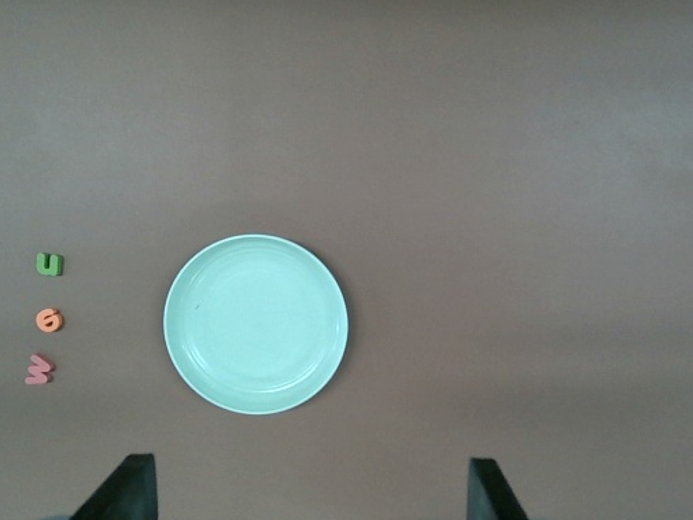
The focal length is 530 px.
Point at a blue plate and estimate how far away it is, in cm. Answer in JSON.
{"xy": [255, 318], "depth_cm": 59.3}
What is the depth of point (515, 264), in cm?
59.0
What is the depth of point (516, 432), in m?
0.614
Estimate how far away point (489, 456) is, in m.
0.618
